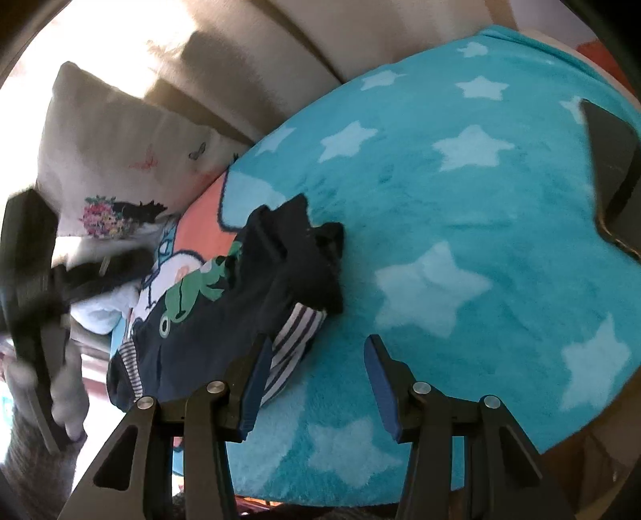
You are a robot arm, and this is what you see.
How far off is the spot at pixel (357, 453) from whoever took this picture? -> 10.9 cm
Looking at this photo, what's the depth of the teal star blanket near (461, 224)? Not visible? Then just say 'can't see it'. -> 12.1 cm
